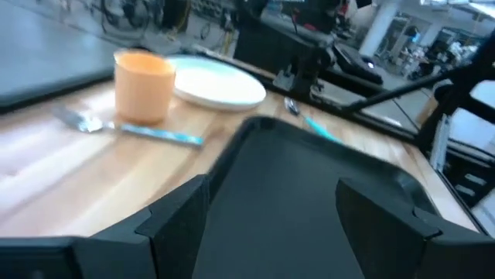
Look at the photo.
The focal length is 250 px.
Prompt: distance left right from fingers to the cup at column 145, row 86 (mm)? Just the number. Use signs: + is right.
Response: -165

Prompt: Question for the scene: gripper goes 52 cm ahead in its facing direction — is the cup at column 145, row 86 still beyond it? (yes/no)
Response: No

